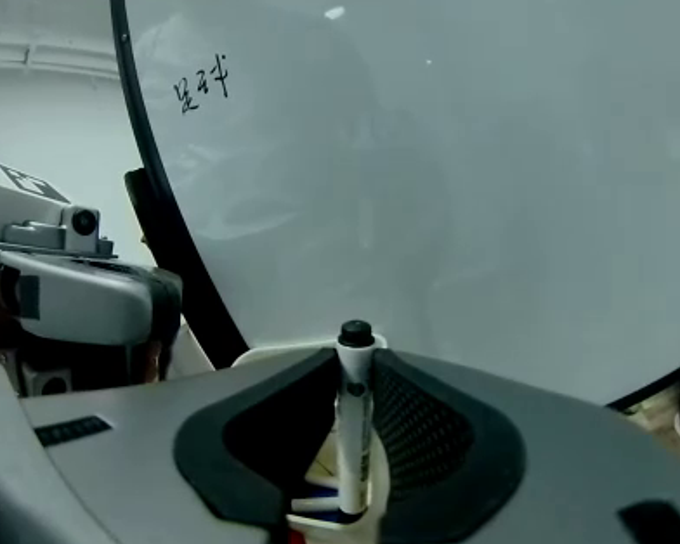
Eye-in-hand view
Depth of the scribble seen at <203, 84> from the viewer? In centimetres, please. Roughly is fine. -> 13 cm
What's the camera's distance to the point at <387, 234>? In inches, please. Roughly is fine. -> 6 in
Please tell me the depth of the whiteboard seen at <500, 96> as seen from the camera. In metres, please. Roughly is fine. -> 0.09 m
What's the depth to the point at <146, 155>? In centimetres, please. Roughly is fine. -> 17 cm
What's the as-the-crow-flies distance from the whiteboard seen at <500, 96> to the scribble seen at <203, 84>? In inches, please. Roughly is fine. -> 7 in
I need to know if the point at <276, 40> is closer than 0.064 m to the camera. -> no
